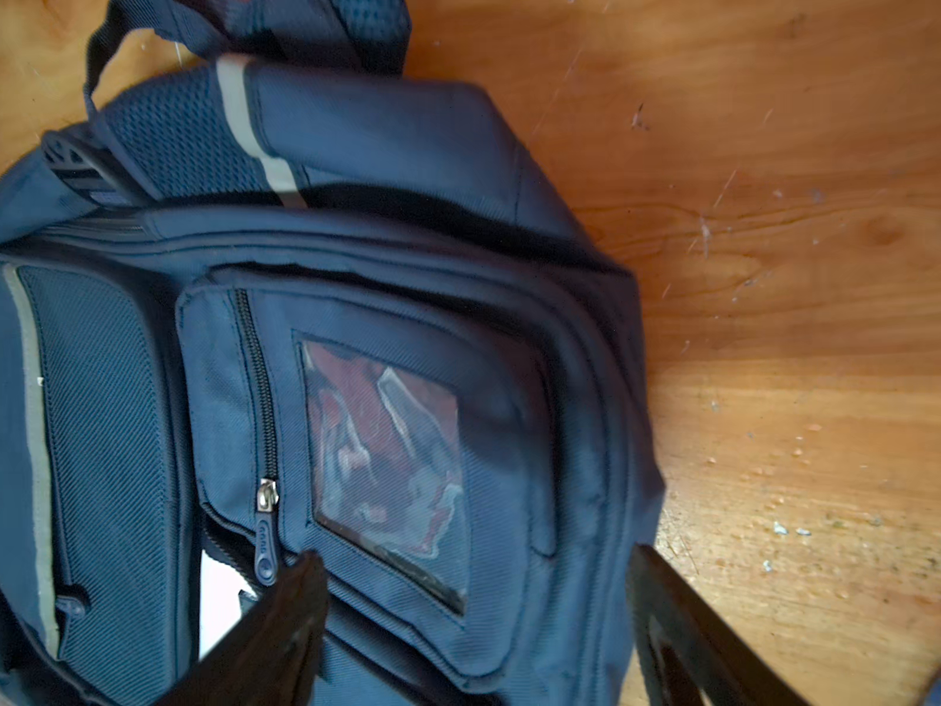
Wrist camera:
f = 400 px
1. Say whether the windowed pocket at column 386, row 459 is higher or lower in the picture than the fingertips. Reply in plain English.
The windowed pocket at column 386, row 459 is higher in the picture.
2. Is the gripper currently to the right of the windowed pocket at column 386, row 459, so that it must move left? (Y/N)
Y
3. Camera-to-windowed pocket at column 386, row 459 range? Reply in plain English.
Roughly 0.147 metres from the viewpoint.
